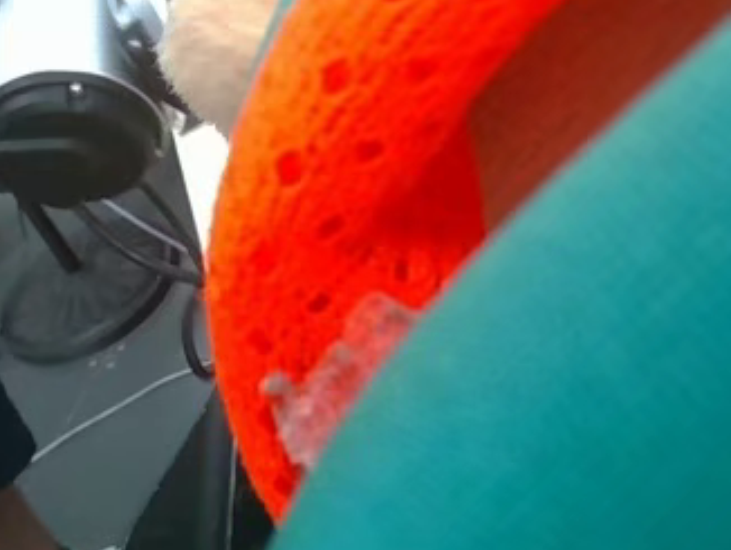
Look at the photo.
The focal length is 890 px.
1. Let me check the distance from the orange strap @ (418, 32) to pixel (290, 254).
The orange strap @ (418, 32) and pixel (290, 254) sit about 17mm from each other.
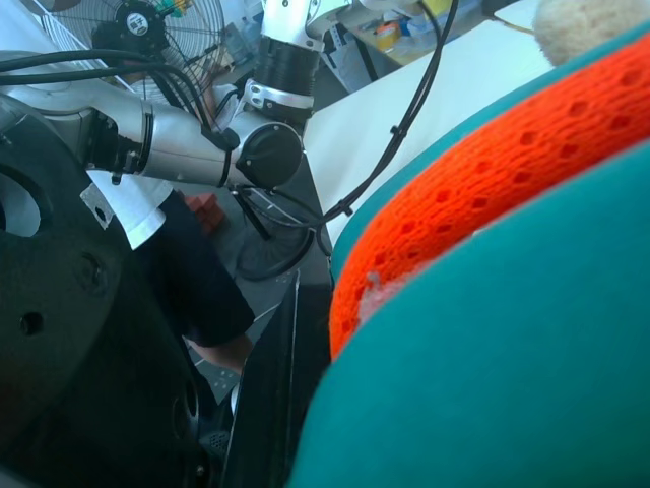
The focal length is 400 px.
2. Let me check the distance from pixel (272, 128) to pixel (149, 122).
Pixel (272, 128) and pixel (149, 122) sit about 100mm from each other.
